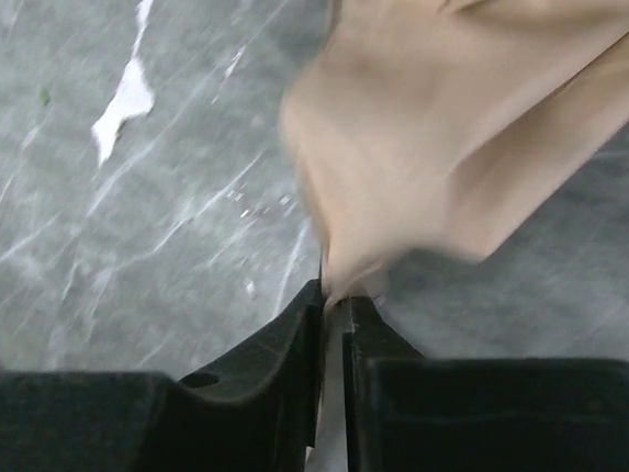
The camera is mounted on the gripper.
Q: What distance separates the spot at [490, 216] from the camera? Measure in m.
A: 0.125 meters
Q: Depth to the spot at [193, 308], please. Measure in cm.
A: 17.4 centimeters
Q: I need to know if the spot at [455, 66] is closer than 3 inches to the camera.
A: nope
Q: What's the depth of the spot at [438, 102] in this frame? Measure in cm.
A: 12.1 centimeters
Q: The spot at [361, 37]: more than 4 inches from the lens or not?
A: yep
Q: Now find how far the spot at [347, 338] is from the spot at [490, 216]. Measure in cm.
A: 5.2 centimeters
